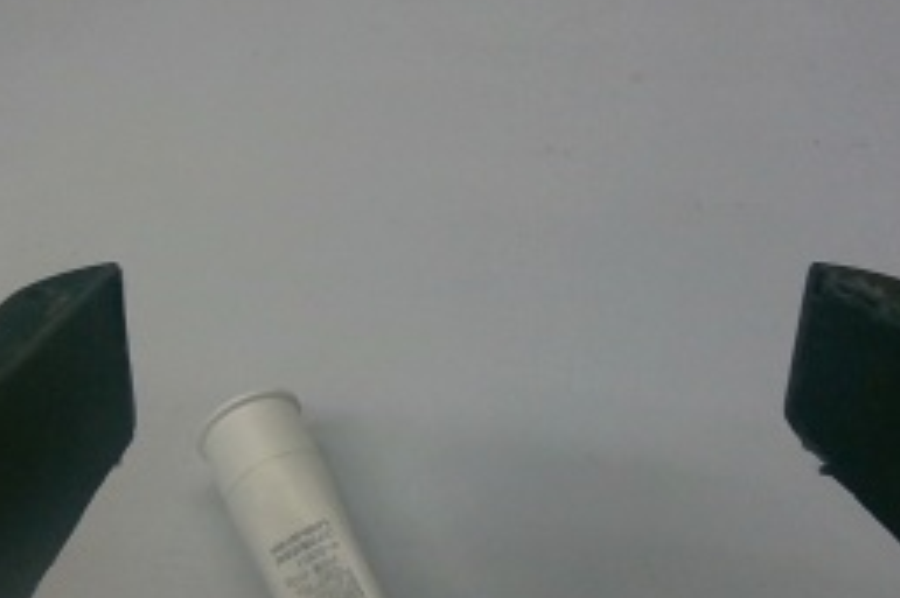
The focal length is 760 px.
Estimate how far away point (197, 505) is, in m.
0.190
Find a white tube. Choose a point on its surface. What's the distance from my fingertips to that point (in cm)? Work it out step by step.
Where the fingertips would meet: pixel (447, 295), depth ≈ 11.2 cm
White tube: pixel (302, 529), depth ≈ 15.7 cm
Forward = object depth - fingertip depth = 15.7 - 11.2 = 4.5 cm
Right of the fingertips ≈ -2.6 cm
Down from the fingertips ≈ 5.1 cm
Distance = sqrt(forward^2 + right^2 + down^2) = sqrt(4.5^2 + (-2.6)^2 + 5.1^2) = 7.3 cm
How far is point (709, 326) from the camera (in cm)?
20.6
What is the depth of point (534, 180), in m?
0.252
